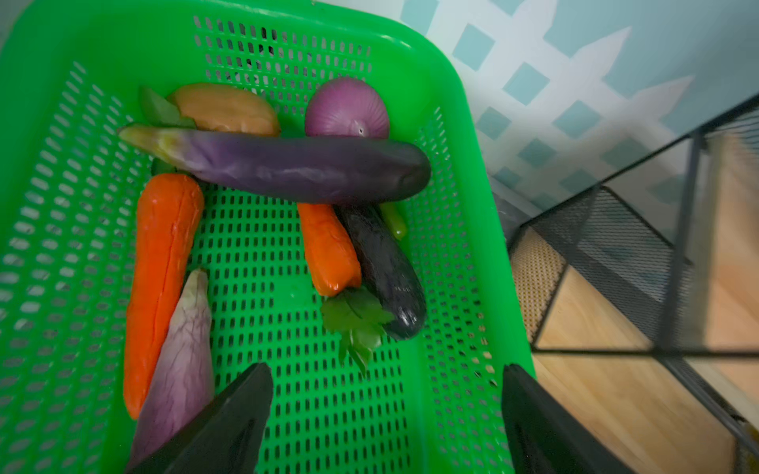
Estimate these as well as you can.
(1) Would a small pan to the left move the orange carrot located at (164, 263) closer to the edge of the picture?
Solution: No.
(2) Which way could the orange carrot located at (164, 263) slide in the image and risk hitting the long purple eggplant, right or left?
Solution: Right.
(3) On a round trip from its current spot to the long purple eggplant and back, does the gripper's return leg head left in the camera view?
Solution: No.
